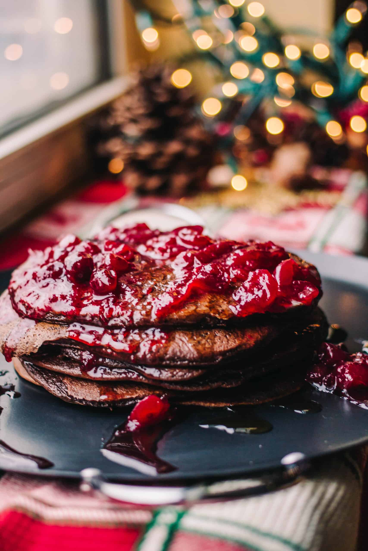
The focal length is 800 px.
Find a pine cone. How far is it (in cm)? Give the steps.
Pixel: (157, 135)
Edge pixels: (134, 77), (180, 194)
Size in pixels = sqrt((180 - 134)^2 + (194 - 77)^2) = 126 px
Physical size ≈ 8.9 cm
Depth = focal length * physical size / size in pixels = 800 * 8.9 / 126 = 56.5 cm
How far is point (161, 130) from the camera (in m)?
0.571
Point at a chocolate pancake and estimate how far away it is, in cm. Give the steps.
Pixel: (157, 380)
Edge pixels: (20, 373), (312, 356)
Size in pixels = sqrt((312 - 20)^2 + (373 - 356)^2) = 292 px
Physical size ≈ 10.3 cm
Depth = focal length * physical size / size in pixels = 800 * 10.3 / 292 = 28.2 cm
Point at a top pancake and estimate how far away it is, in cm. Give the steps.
Pixel: (157, 282)
Edge pixels: (11, 282), (318, 280)
Size in pixels = sqrt((318 - 11)^2 + (282 - 280)^2) = 307 px
Physical size ≈ 11.2 cm
Depth = focal length * physical size / size in pixels = 800 * 11.2 / 307 = 29.2 cm
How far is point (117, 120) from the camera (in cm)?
58.6
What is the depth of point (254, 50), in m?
0.562
